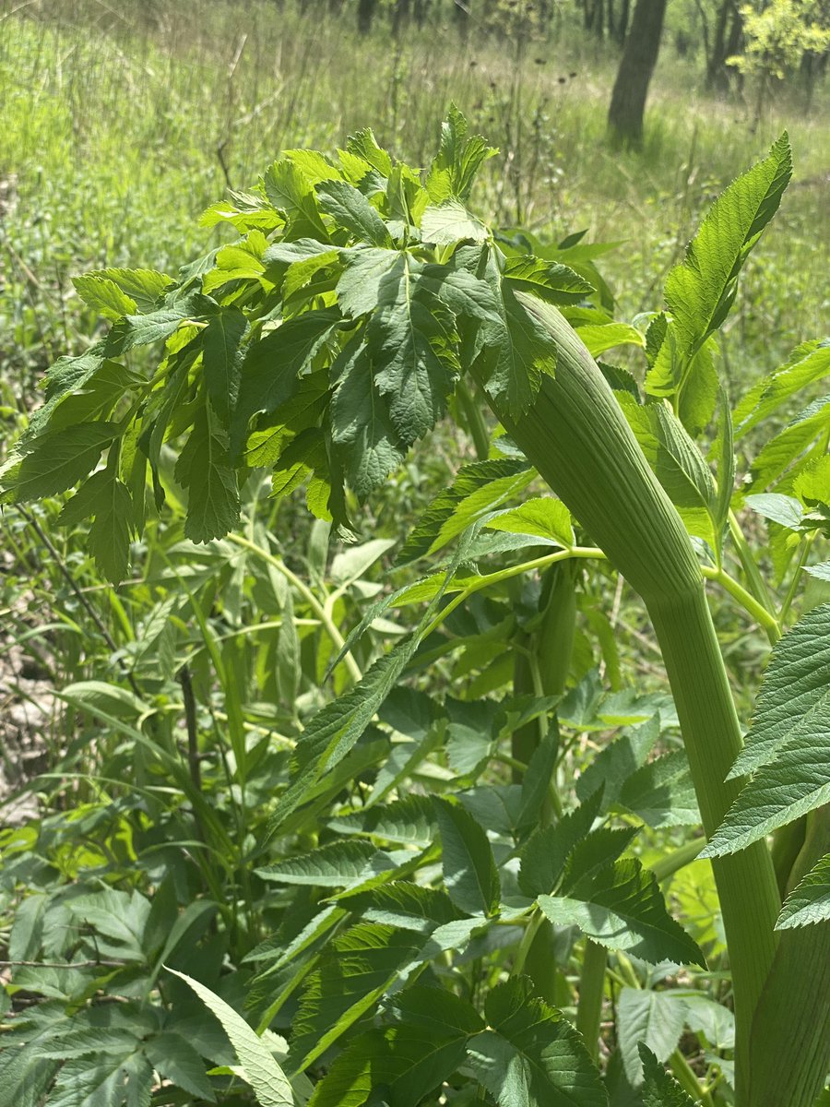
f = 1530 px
<question>What's the depth of the light green leaf seen at (725, 248) in this frame, in meters?</question>
<answer>Roughly 0.600 meters.</answer>
<question>Can u tell how long the light green leaf seen at (725, 248) is
(in meters)</question>
<answer>Roughly 0.090 meters.</answer>
